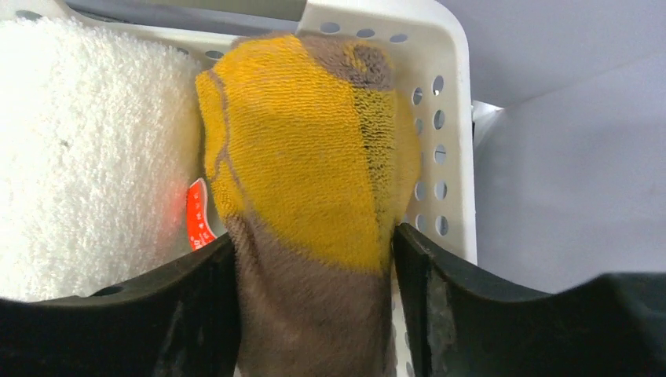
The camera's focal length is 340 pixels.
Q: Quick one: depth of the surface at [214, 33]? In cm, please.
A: 13.4 centimeters
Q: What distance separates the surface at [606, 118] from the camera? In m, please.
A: 0.173 meters
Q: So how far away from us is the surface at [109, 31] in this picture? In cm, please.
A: 11.6 centimeters
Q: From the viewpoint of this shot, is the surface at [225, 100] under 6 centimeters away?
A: No
